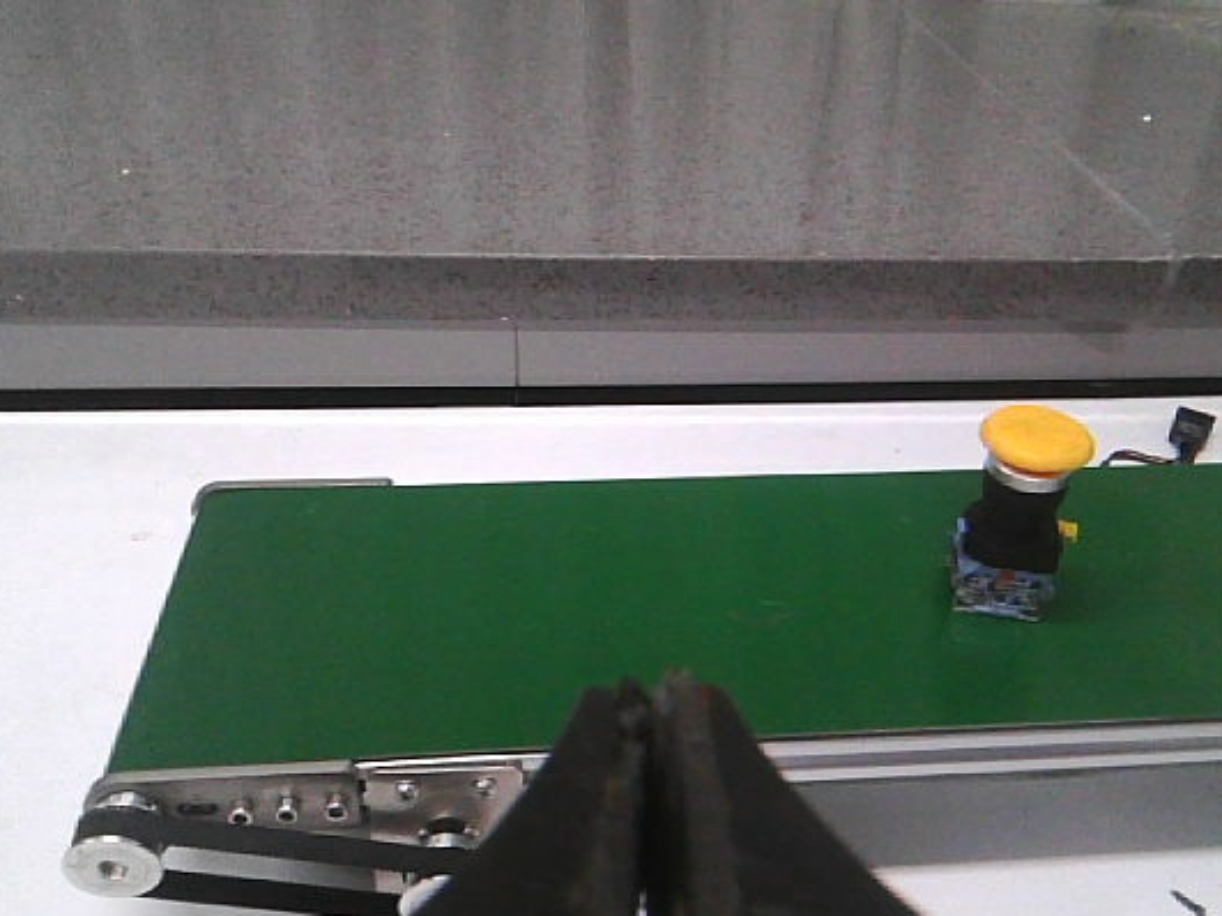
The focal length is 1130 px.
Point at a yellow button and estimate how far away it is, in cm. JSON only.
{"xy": [1032, 438], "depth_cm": 39.5}
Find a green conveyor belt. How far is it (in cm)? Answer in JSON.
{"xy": [341, 622], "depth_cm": 40.8}
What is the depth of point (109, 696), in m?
0.465
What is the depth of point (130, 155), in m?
0.686
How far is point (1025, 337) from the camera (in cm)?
67.5
